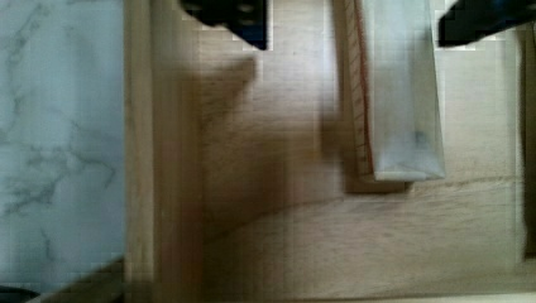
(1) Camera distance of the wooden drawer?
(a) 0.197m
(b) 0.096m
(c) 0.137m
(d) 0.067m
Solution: (a) 0.197m
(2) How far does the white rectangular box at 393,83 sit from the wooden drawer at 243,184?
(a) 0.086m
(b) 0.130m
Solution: (a) 0.086m
